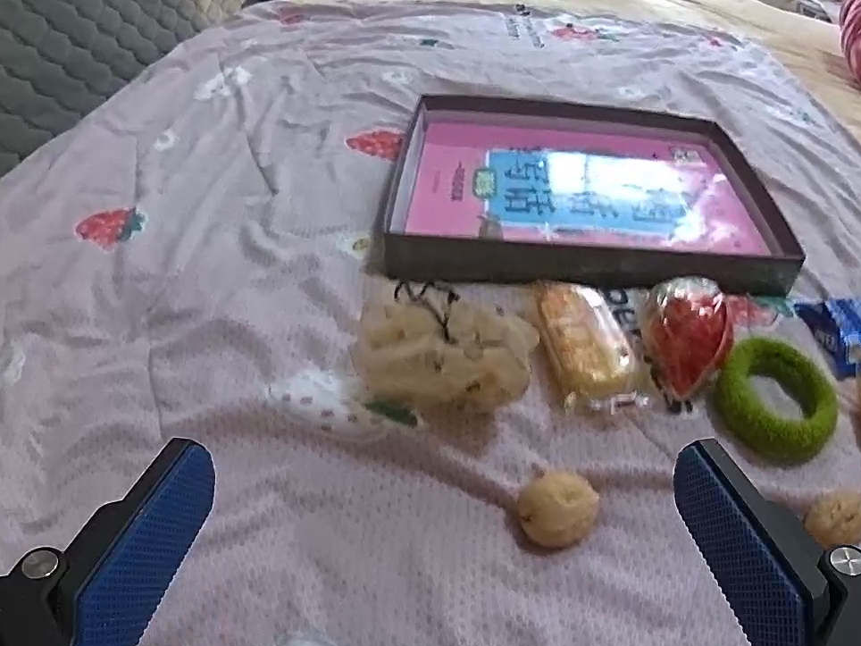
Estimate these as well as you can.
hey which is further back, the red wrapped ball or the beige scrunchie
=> The red wrapped ball is further away.
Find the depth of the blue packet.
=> About 29.4 centimeters.
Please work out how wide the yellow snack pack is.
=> roughly 4.2 centimeters
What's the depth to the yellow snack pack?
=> About 27.7 centimeters from the camera.
